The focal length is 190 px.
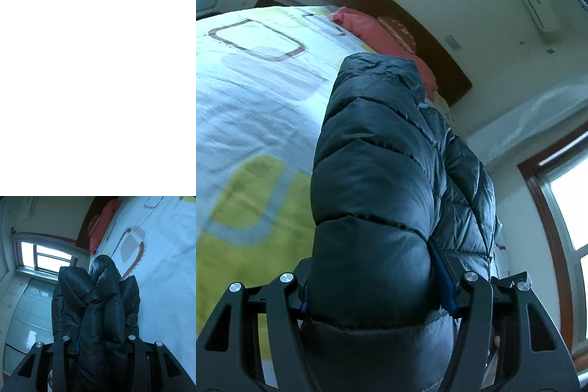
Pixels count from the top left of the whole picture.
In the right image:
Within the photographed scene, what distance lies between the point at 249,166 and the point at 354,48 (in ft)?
2.547

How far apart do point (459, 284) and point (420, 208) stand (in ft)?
0.153

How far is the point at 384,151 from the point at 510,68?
2.003 meters

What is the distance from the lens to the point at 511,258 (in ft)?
2.547

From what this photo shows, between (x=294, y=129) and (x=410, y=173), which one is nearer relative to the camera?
(x=410, y=173)

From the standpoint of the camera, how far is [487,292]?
64 mm

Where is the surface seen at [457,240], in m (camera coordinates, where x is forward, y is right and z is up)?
(0.141, 0.053, -0.036)

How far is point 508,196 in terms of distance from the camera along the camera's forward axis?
91.8 centimetres

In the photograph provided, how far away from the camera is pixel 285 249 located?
5.74 inches

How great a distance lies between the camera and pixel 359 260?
0.243 ft

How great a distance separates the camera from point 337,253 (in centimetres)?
7.6

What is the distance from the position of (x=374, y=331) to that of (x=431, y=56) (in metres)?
1.780

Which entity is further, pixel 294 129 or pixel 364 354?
pixel 294 129

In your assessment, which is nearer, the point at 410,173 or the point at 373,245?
the point at 373,245

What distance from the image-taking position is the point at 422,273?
3.36 inches

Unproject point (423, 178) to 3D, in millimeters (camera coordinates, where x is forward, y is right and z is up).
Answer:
(115, 20, 11)

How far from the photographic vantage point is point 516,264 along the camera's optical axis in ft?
2.438
